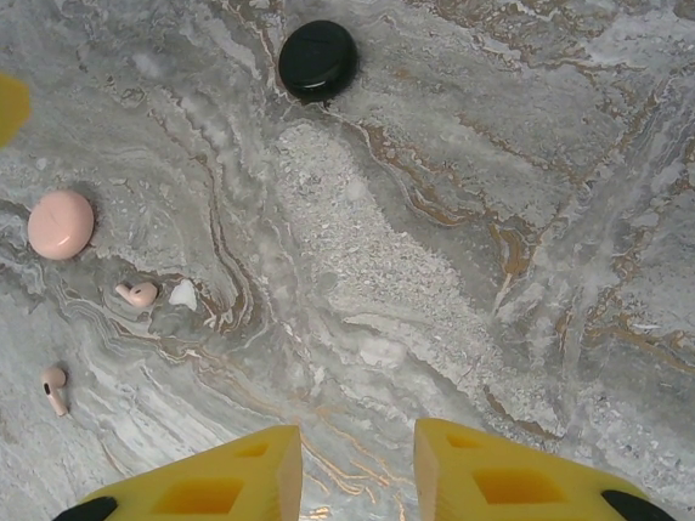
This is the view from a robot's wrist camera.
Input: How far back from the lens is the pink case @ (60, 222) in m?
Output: Depth: 0.322 metres.
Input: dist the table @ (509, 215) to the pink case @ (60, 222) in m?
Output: Straight line: 0.289 metres.
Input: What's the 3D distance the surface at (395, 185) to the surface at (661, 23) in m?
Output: About 0.154 metres apart.
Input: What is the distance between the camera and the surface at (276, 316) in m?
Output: It's 0.276 metres away.
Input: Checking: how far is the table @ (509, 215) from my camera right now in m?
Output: About 0.242 metres from the camera.
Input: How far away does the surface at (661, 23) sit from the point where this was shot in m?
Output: Its depth is about 0.235 metres.
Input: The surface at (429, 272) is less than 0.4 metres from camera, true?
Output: Yes
